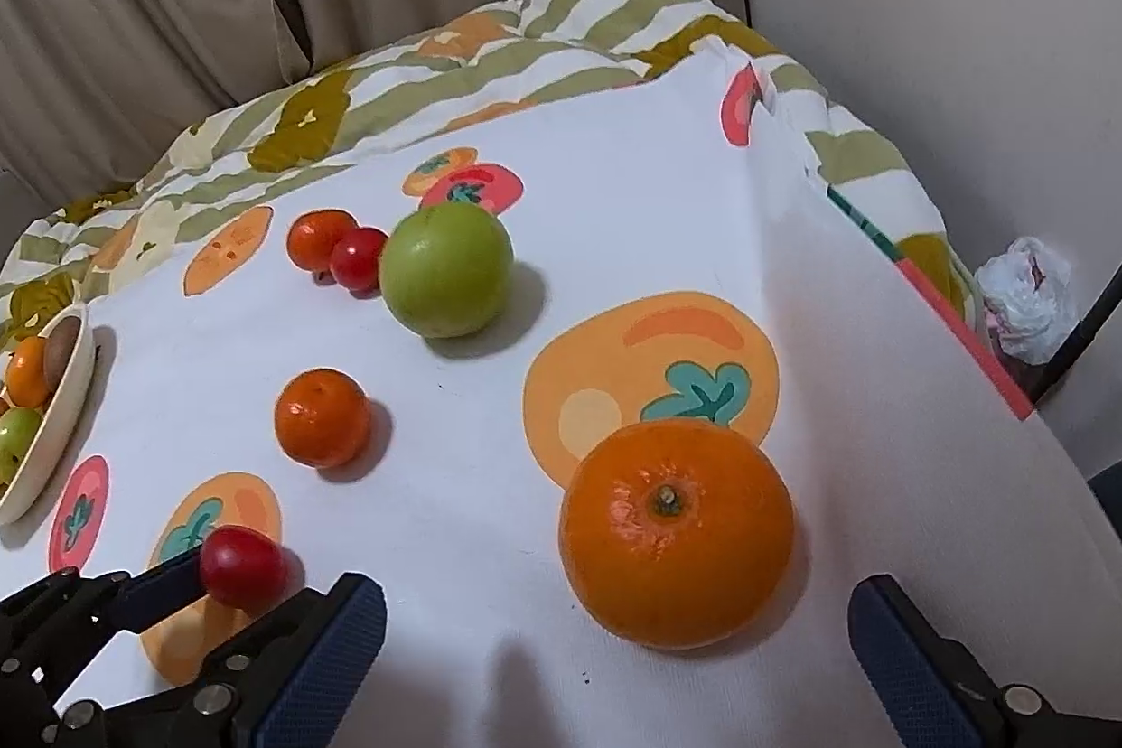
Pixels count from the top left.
is a 2.5 centimetres opening between the fingers wide enough for the small orange fruit at column 678, row 524? -> No
Judging by the image, which way, down or up, should the small orange fruit at column 678, row 524 go to reach the green apple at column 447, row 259? -> up
With the wrist camera held in place, toward which side should the red cherry tomato at column 357, row 251 be moved to centre it horizontally in the image? -> right
Suppose the small orange fruit at column 678, row 524 doesn't move. Would the green apple have to travel farther from the camera or closer to the camera to reach it? -> closer
I need the small orange fruit at column 678, row 524 at the green apple. Do I move it left or right in the picture? -> left
to bring the small orange fruit at column 678, row 524 to the red cherry tomato at column 357, row 251, closer to camera or farther from camera? -> farther
Which direction on screen, down or up, brings the small orange fruit at column 678, row 524 to the red cherry tomato at column 357, row 251? -> up
